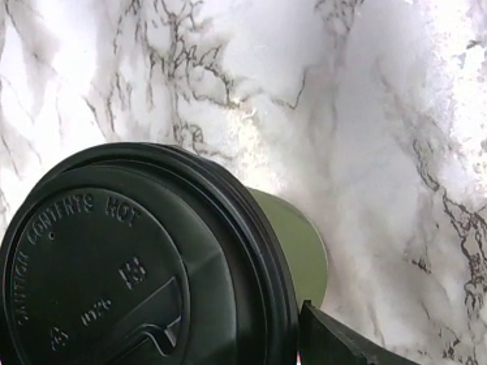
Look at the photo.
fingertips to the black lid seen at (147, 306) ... 3.1cm
